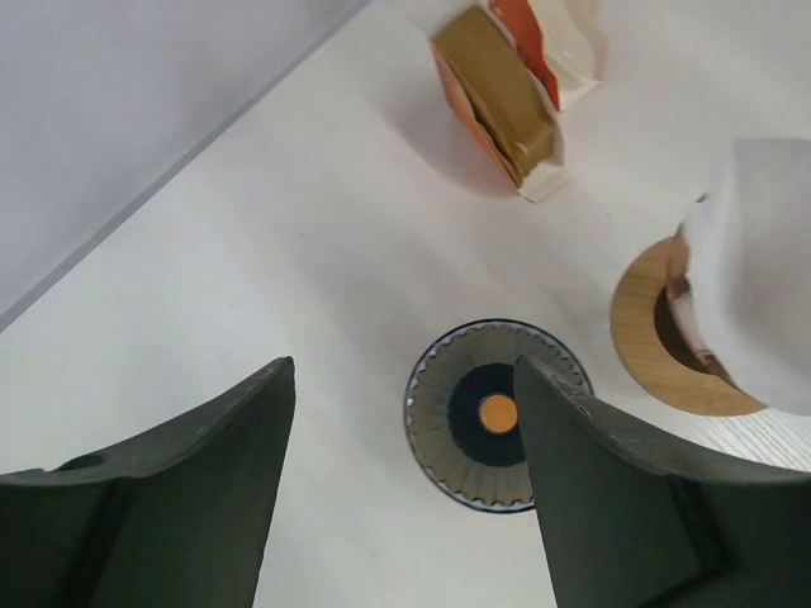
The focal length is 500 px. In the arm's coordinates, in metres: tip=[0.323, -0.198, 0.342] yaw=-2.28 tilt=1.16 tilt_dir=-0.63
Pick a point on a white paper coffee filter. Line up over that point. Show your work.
White paper coffee filter: at (748, 234)
Where the gripper would land: (460, 409)
Gap right in the image ≈ 0.150 m
Gap up in the image ≈ 0.074 m
Image right, in the arm's axes = (cos(yaw), sin(yaw)) = (cos(-2.28), sin(-2.28)) = (-0.651, -0.759)
Image up, in the arm's axes = (-sin(yaw), cos(yaw)) = (0.759, -0.651)
Move = gap right · image right + gap up · image up = 0.150 · (-0.651, -0.759) + 0.074 · (0.759, -0.651) = (-0.041, -0.162) m
Target = tip + move = (0.323, -0.198) + (-0.041, -0.162) = (0.282, -0.360) m
Length of the move = √((-0.041)² + (-0.162)²) = 0.167 m
Already lined up (within 0.02 m)? 0.167 ≥ 0.02, so no
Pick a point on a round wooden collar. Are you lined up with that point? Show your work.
Round wooden collar: at (691, 392)
Where the gripper would land: (460, 409)
Gap right in the image ≈ 0.143 m
Gap up in the image ≈ 0.007 m
Image right, in the arm's axes = (cos(yaw), sin(yaw)) = (cos(-2.28), sin(-2.28)) = (-0.651, -0.759)
Image up, in the arm's axes = (-sin(yaw), cos(yaw)) = (0.759, -0.651)
Move = gap right · image right + gap up · image up = 0.143 · (-0.651, -0.759) + 0.007 · (0.759, -0.651) = (-0.088, -0.113) m
Target = tip + move = (0.323, -0.198) + (-0.088, -0.113) = (0.235, -0.311) m
Length of the move = √((-0.088)² + (-0.113)²) = 0.143 m
Lined up (within 0.02 m)? 0.143 ≥ 0.02, so no
